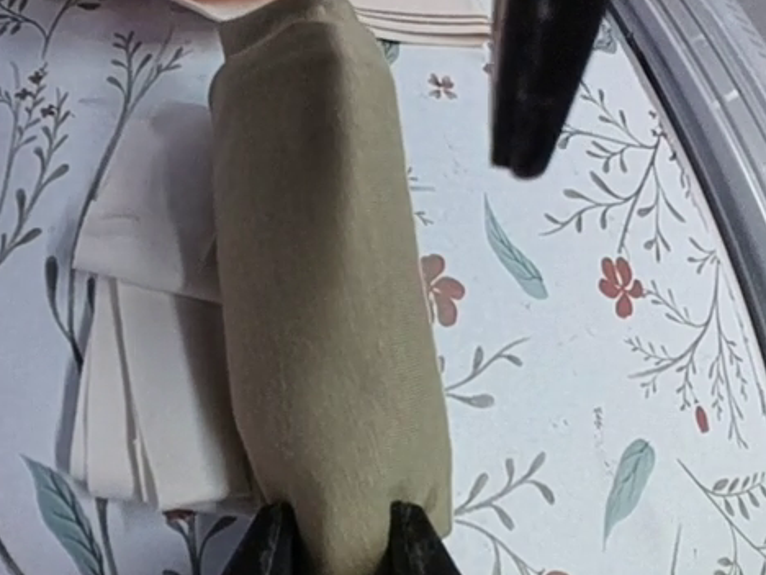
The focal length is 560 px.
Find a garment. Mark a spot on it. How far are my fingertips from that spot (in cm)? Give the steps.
Where the fingertips would meet: at (340, 528), depth: about 9.4 cm
Garment: at (337, 402), depth: about 8.2 cm
Forward = object depth - fingertip depth = 8.2 - 9.4 = -1.2 cm
Right of the fingertips: about 0.0 cm
Down from the fingertips: about -2.8 cm
Straight-line distance = sqrt(forward^2 + right^2 + down^2) = sqrt((-1.2)^2 + 0.0^2 + (-2.8)^2) = 3.0 cm
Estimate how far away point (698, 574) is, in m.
0.11
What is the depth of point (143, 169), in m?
0.12
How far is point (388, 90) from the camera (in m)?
0.10
